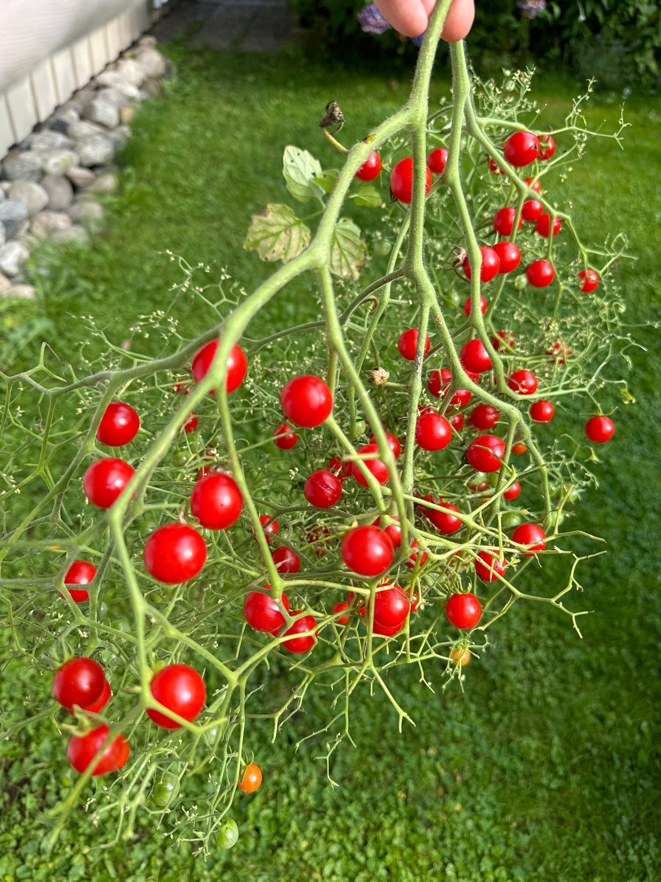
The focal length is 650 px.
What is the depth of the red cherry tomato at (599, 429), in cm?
44.3
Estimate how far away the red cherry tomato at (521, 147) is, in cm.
38.2
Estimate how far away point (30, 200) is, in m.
1.060
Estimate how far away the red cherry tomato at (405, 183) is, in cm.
31.9
